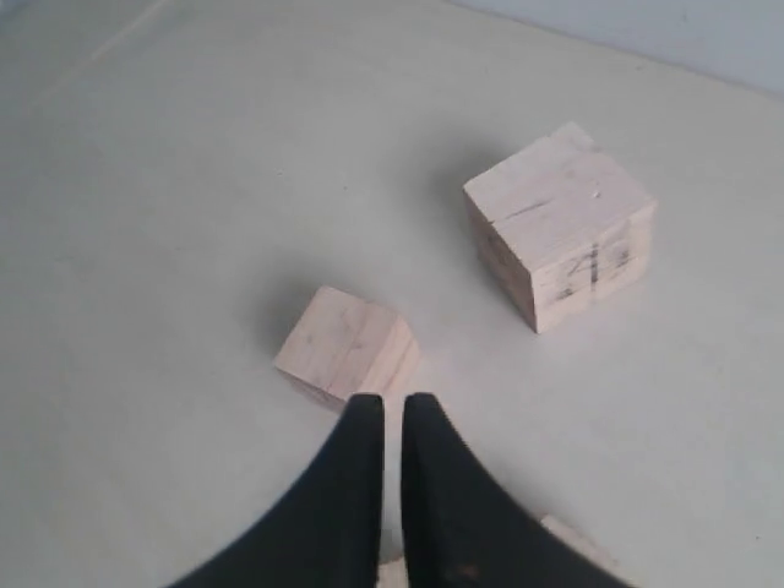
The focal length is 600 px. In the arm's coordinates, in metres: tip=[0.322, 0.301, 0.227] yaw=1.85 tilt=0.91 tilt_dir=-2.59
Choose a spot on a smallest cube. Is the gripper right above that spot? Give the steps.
Smallest cube: at (349, 346)
Going straight down, the gripper lands at: (529, 545)
Gap right in the picture ≈ -0.081 m
Gap up in the picture ≈ 0.095 m
Picture right, in the arm's axes = (cos(yaw), sin(yaw)) = (cos(1.85), sin(1.85)) = (-0.276, 0.961)
Picture up, in the arm's axes = (-sin(yaw), cos(yaw)) = (-0.961, -0.276)
Move = gap right × picture right + gap up × picture up = -0.081 × (-0.276, 0.961) + 0.095 × (-0.961, -0.276) = (-0.069, -0.104) m
Goal = tip + move = (0.322, 0.301) + (-0.069, -0.104) = (0.253, 0.197) m
Distance to move = √((-0.069)² + (-0.104)²) = 0.125 m
Lined up (within 0.02 m)? 0.125 ≥ 0.02, so no
